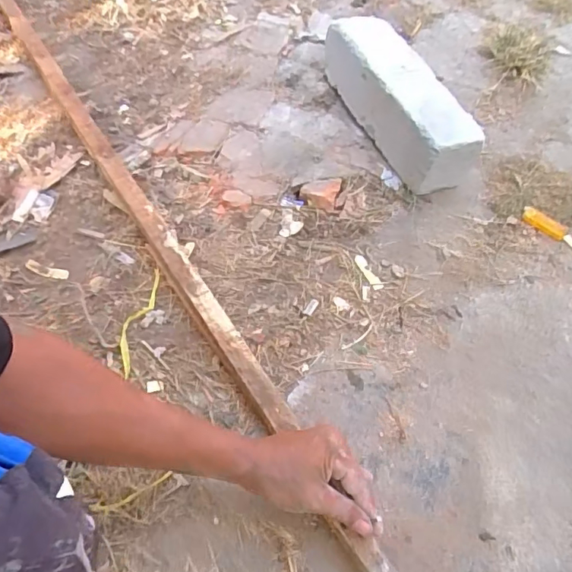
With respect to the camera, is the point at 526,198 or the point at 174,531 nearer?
the point at 174,531

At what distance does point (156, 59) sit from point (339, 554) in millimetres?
860

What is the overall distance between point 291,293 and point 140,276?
20.7cm

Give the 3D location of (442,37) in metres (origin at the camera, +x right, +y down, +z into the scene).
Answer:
(0.316, -0.501, 1.036)

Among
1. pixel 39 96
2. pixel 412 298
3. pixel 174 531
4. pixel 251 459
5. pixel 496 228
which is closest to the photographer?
pixel 251 459

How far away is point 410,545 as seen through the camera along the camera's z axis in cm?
51.0

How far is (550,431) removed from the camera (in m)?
0.594

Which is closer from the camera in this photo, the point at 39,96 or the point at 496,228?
the point at 496,228

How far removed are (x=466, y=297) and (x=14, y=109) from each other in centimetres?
78.2

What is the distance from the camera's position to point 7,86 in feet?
2.832

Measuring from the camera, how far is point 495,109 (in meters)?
0.919

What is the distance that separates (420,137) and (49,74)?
1.981 feet

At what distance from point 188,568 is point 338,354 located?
0.290 meters

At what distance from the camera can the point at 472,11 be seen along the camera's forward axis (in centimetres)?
107.7

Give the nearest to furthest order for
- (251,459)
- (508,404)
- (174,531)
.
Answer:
(251,459) → (174,531) → (508,404)

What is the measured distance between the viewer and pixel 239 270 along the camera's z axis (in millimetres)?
681

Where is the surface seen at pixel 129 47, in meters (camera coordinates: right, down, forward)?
(-0.293, -0.446, 0.945)

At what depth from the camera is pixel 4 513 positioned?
193 millimetres

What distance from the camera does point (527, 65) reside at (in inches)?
38.12

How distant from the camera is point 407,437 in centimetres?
57.2

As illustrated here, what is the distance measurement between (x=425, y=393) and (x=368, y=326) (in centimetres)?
11.0

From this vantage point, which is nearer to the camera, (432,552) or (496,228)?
(432,552)

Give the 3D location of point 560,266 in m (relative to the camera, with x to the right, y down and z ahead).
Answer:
(0.401, -0.028, 0.738)
